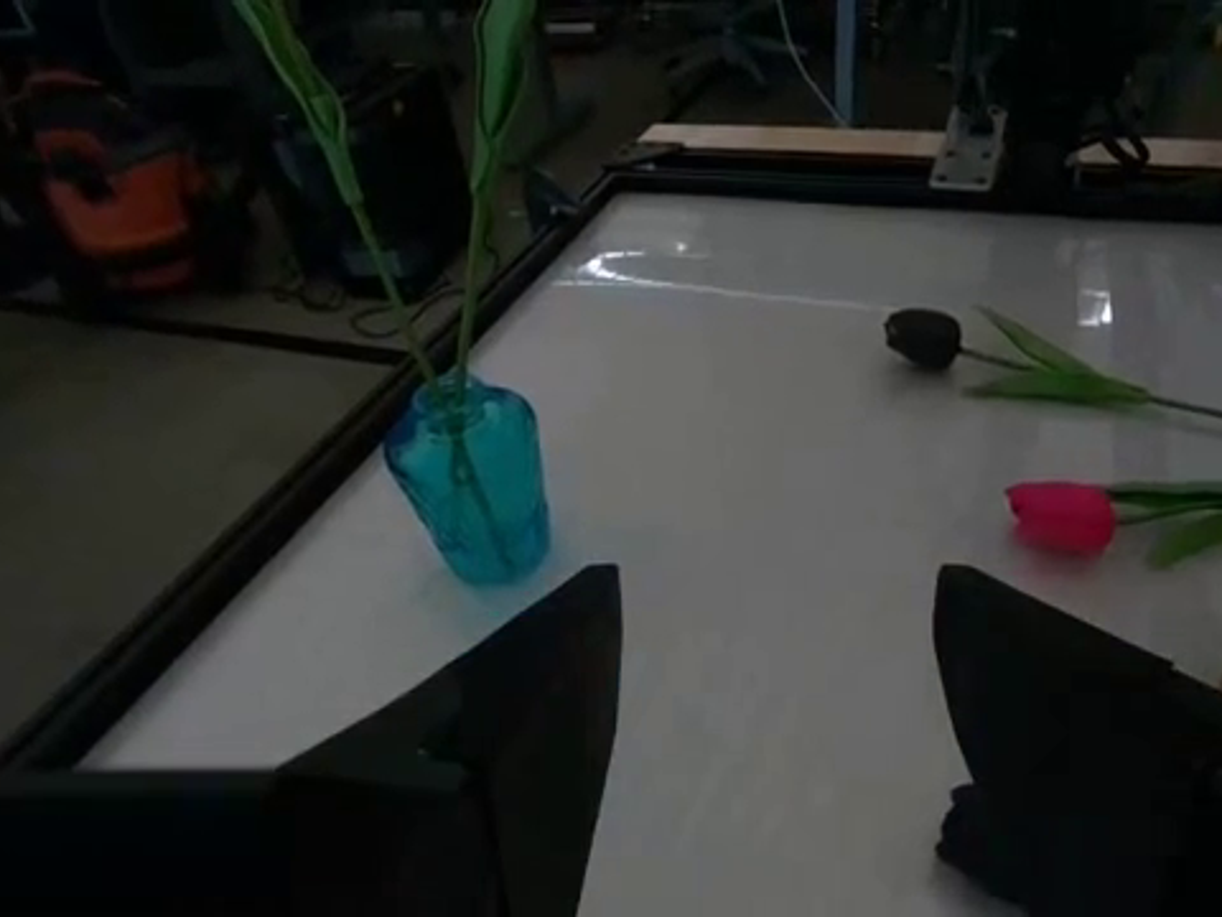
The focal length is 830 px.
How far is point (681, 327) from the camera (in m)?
0.58
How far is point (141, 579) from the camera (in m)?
1.67
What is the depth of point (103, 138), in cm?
244.8
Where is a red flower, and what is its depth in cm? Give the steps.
Location: (1062, 510)
Endpoints: (1017, 518), (1116, 518)
Span in the image = 1116 - 1017 = 99 px
True span ~ 4.4 cm
Depth = focal length * true span / span in the image = 830 * 4.4 / 99 = 36.9 cm
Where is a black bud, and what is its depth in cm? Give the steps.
Location: (920, 329)
Endpoints: (887, 340), (958, 340)
Span in the image = 958 - 887 = 71 px
True span ~ 4.2 cm
Depth = focal length * true span / span in the image = 830 * 4.2 / 71 = 49.1 cm
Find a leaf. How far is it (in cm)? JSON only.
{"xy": [1192, 538], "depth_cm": 39.0}
